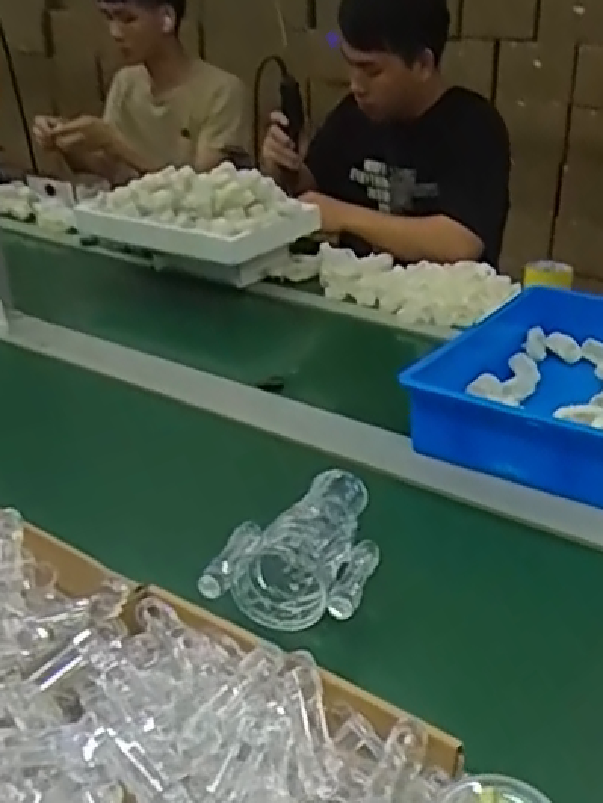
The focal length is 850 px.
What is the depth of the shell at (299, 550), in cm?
73.8
